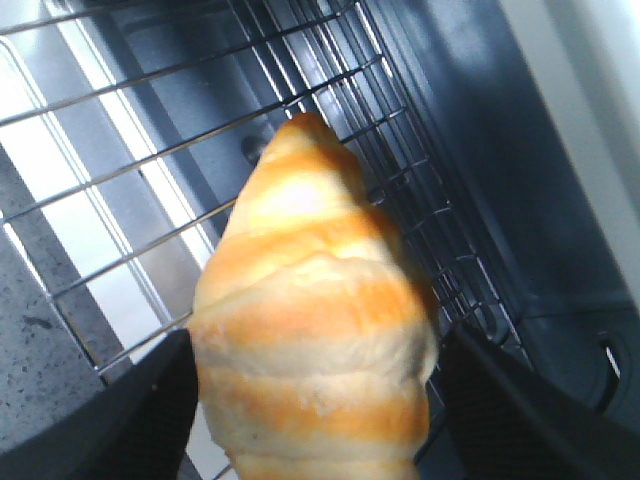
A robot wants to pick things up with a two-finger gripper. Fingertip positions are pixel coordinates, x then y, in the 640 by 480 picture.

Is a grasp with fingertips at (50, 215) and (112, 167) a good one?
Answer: No

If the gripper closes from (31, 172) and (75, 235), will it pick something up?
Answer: Yes

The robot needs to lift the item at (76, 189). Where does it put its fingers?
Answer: [[52, 160], [98, 227]]

